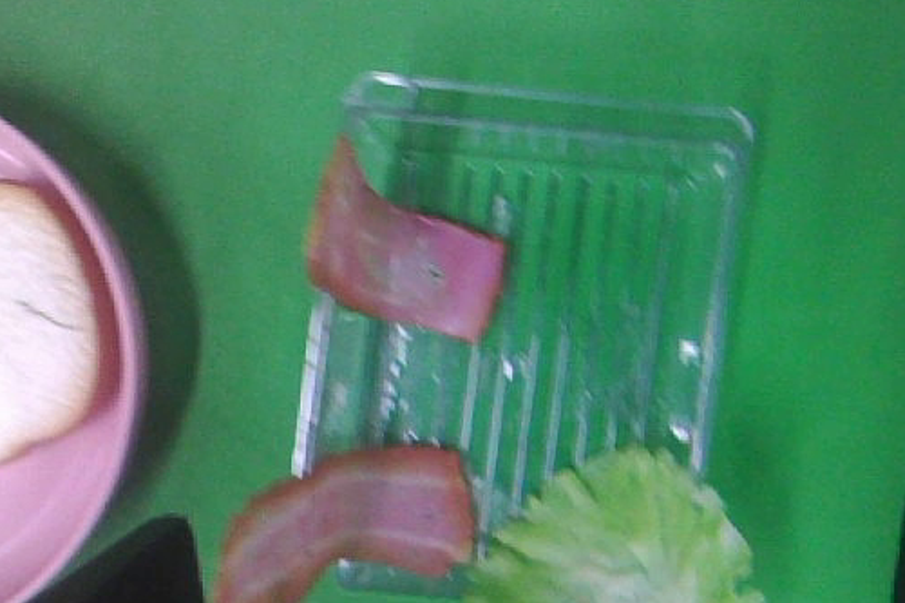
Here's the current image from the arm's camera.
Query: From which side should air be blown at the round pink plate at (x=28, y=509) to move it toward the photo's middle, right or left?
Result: left
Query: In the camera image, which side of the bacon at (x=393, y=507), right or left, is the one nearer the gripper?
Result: right
